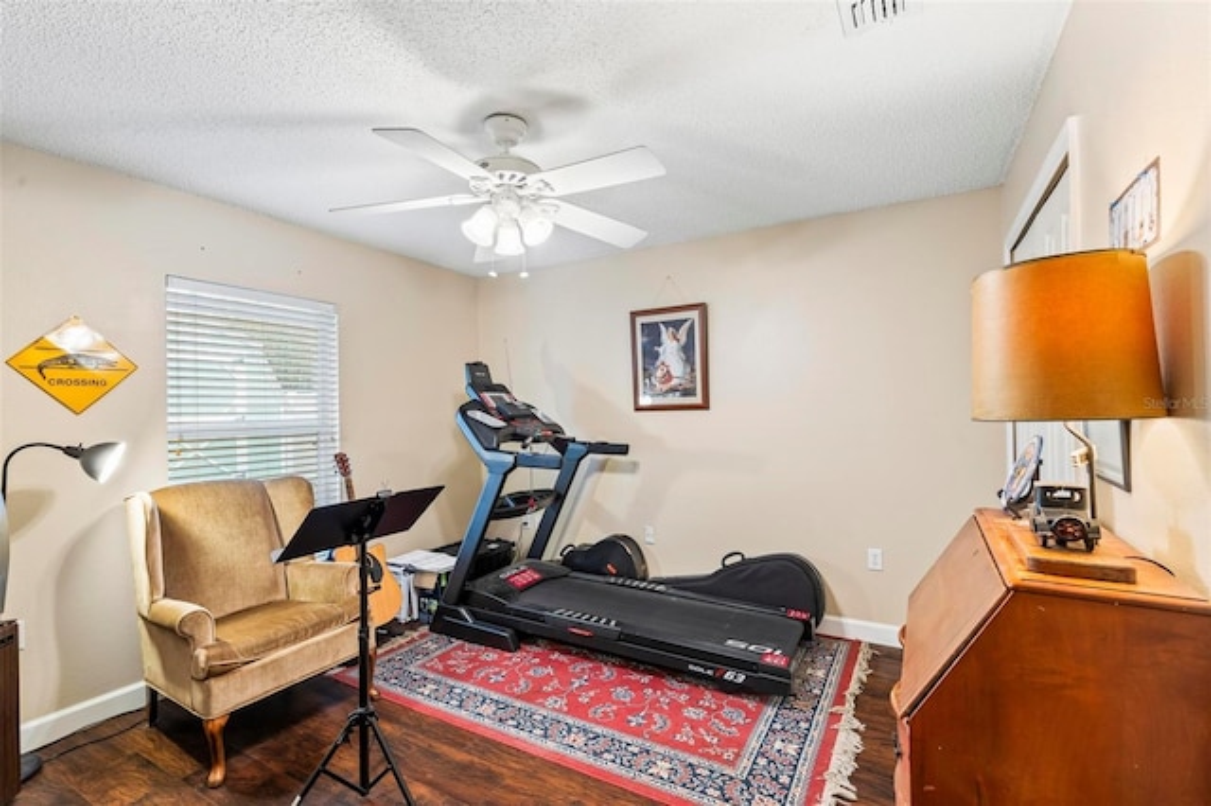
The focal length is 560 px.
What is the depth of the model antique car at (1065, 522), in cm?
114.9
